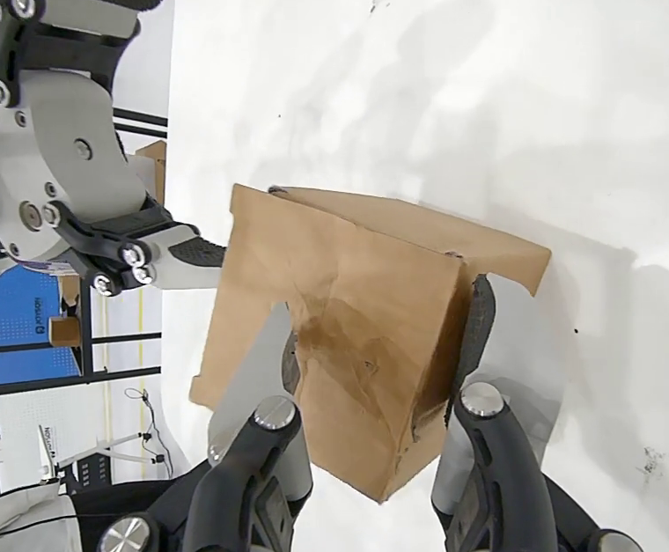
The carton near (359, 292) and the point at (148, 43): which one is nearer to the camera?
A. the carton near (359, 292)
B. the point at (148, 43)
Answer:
A.
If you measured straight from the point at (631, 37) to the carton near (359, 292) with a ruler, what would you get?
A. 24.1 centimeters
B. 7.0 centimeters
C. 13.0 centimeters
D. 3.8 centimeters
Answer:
C.
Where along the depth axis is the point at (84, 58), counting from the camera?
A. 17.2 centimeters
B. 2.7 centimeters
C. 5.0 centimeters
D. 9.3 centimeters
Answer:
A.
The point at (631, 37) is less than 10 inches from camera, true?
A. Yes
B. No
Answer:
A.
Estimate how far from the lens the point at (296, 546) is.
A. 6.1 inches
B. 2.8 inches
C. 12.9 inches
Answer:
C.
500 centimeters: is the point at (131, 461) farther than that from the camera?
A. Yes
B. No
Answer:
B.
